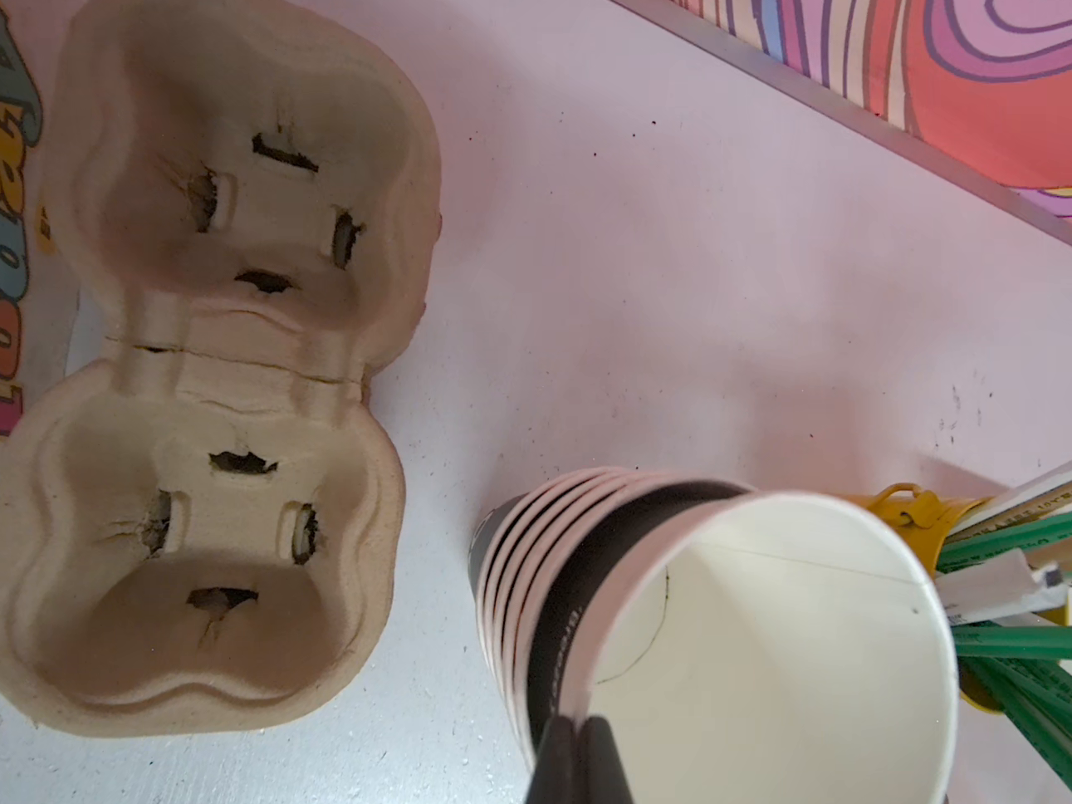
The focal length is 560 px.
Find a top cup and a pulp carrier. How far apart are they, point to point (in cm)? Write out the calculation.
Top cup: at (763, 679), depth ≈ 16.0 cm
Pulp carrier: at (203, 362), depth ≈ 16.9 cm
Gap across the image ≈ 18.8 cm
Depth gap = 16.9 - 16.0 = 0.9 cm
Straight-line distance = sqrt(gap across the image^2 + depth gap^2) = sqrt(18.8^2 + 0.9^2) = 18.8 cm
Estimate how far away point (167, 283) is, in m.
0.178
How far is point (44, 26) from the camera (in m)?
0.191
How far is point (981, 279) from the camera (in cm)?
43.8
